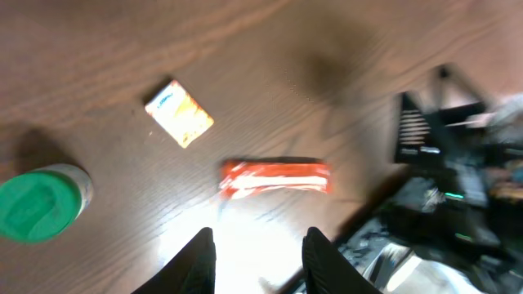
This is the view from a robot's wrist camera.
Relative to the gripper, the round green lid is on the left.
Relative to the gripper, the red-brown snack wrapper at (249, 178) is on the left.
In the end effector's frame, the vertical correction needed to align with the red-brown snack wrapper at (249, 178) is 0.155 m down.
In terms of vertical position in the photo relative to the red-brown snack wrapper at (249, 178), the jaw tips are further down.
